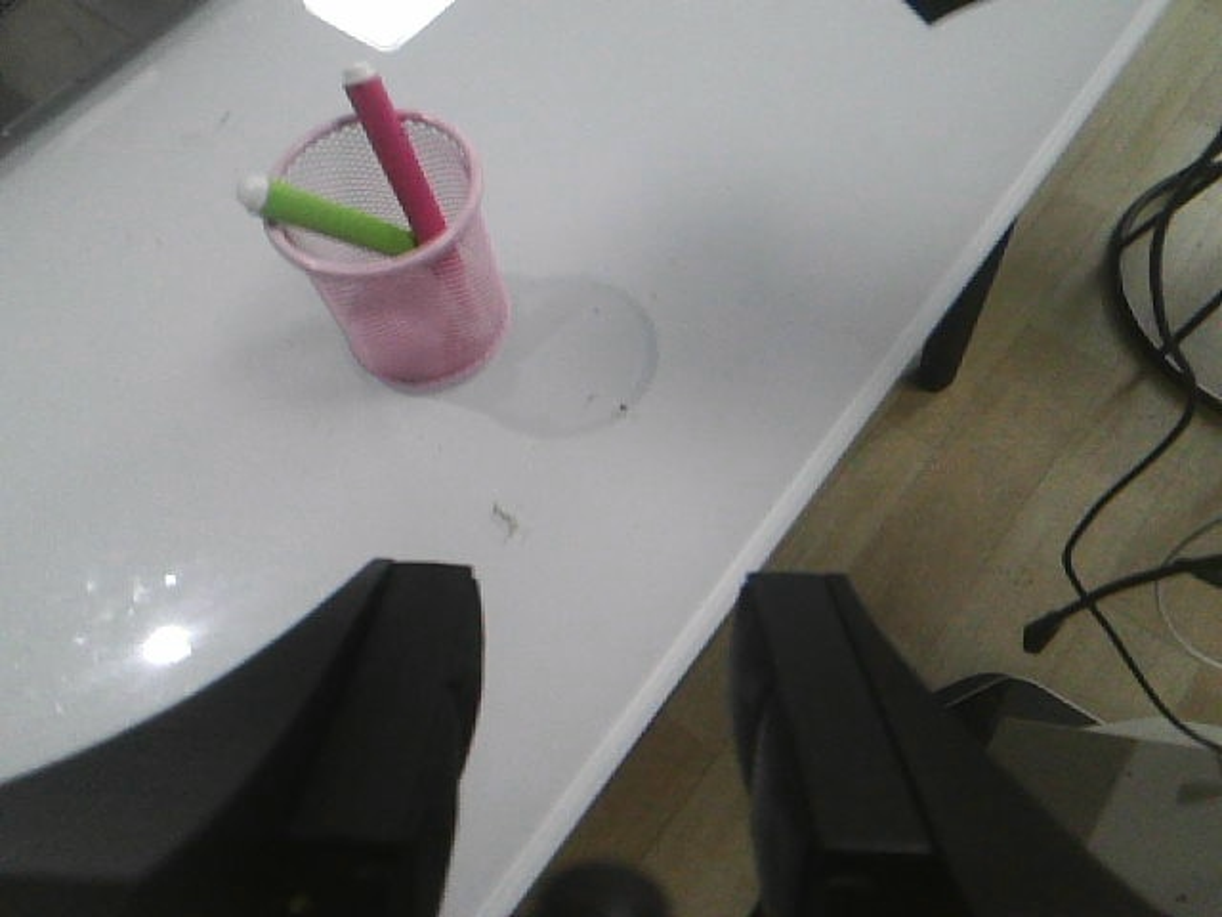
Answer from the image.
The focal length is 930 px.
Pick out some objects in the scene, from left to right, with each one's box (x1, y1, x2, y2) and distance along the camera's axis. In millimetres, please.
- green marker: [237, 176, 416, 256]; 359 mm
- pink mesh pen holder: [267, 111, 510, 386]; 397 mm
- red marker: [344, 63, 447, 245]; 387 mm

